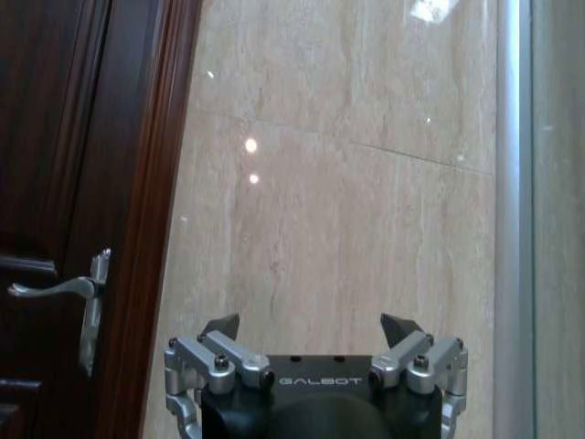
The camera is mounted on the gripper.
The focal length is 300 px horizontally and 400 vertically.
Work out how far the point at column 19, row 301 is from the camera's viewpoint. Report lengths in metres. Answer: It's about 0.446 metres away.
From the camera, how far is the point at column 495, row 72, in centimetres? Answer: Approximately 49.9 centimetres.
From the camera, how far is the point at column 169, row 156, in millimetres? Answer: Roughly 388 millimetres from the viewpoint.
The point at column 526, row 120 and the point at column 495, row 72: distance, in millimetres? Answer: 89 millimetres or so.
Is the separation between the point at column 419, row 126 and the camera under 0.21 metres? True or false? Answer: false
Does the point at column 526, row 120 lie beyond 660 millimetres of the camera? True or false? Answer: false
